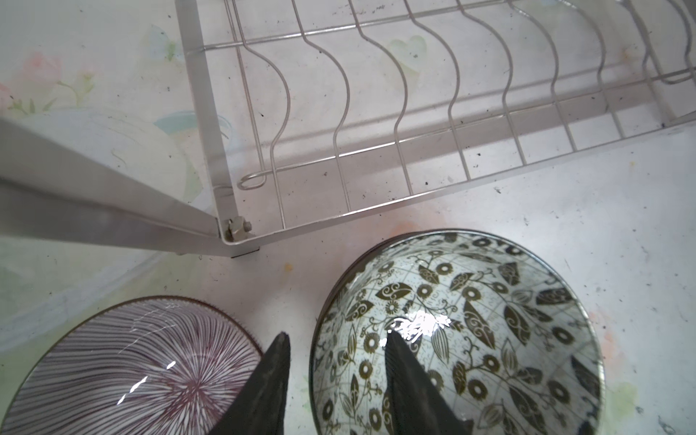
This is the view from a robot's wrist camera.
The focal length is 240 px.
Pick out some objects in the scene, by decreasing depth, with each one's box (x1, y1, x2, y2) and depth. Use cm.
- metal dish rack: [0, 0, 696, 256]; 19.2 cm
- floral patterned bowl: [0, 297, 261, 435]; 14.2 cm
- floral patterned bowl: [309, 230, 604, 435]; 13.1 cm

